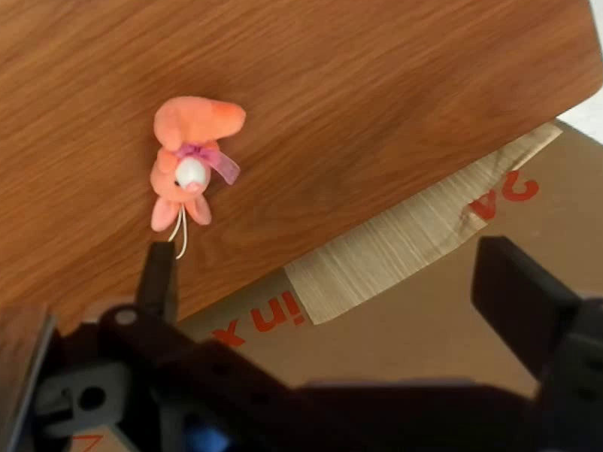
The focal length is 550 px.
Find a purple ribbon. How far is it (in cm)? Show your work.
Location: (214, 157)
Edge pixels: (182, 145), (238, 174)
Span in the image = sqrt((238 - 182)**2 + (174 - 145)**2) = 63 px
True span ~ 3.8 cm
Depth = focal length * true span / span in the image = 550 * 3.8 / 63 = 33.2 cm
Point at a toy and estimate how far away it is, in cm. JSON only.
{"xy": [197, 119], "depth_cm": 30.8}
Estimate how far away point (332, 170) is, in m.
0.361
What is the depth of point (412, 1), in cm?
32.7
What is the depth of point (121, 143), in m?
0.334
